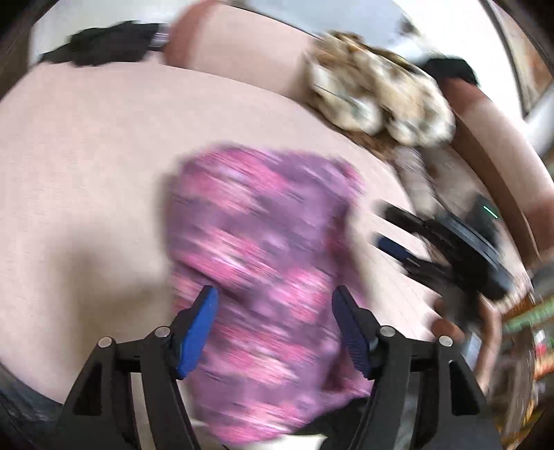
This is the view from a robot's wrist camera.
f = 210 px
Distance of the pale sofa cushion @ (104, 155) from the lens? I need it in inches.
7.9 inches
From where this photo was taken, how far away is pixel (222, 64)? I need it in inches.
16.7 inches
What's the range from the camera to pixel (146, 230)? I need it in inches.
7.4 inches
How far does the pale sofa cushion @ (104, 155) sit from pixel (222, 64)? I need it in inches.
16.4 inches
What's the distance from my viewpoint to pixel (169, 132)? I need it in inches.
10.7 inches
